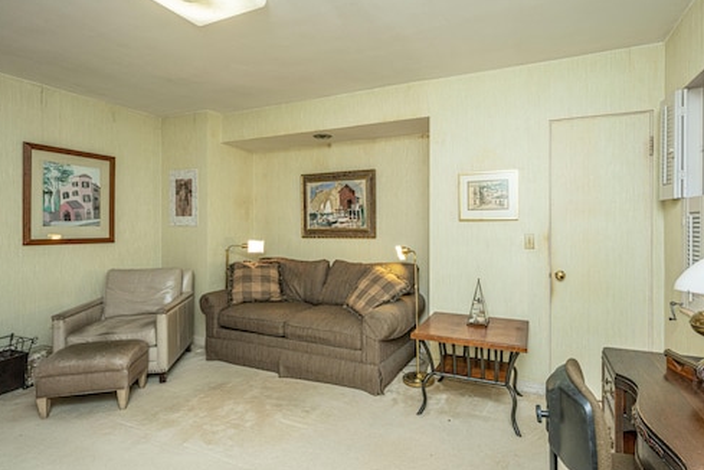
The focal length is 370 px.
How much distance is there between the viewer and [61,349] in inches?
118

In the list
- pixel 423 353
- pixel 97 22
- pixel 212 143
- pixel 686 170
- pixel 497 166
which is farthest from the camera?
pixel 212 143

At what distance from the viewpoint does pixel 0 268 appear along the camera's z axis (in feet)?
11.0

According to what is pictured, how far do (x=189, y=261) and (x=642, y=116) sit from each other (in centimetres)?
439

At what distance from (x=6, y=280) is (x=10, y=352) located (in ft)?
1.96

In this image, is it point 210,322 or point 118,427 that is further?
point 210,322

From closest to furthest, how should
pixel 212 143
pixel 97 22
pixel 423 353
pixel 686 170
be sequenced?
pixel 686 170
pixel 97 22
pixel 423 353
pixel 212 143

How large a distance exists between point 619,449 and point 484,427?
867 mm

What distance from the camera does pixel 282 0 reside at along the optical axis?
6.85 ft

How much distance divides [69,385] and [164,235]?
80.2 inches

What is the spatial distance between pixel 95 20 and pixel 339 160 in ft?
7.83

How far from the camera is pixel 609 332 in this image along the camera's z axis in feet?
8.57

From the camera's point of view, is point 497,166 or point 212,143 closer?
point 497,166

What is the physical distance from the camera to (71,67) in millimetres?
3085

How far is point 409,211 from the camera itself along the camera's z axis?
12.7 feet

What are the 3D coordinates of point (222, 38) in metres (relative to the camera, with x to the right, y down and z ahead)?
(-0.84, -1.30, 2.54)

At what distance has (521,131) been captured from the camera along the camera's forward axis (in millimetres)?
2841

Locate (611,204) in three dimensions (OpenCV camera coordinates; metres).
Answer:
(1.90, -0.23, 2.58)

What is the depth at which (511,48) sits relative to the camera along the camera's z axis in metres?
2.55

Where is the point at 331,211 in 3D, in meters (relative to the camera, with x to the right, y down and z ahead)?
(-0.21, -0.27, 4.29)

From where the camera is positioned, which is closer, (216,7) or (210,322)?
(216,7)

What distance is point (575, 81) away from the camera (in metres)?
2.65

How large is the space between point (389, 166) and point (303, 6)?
2034 millimetres
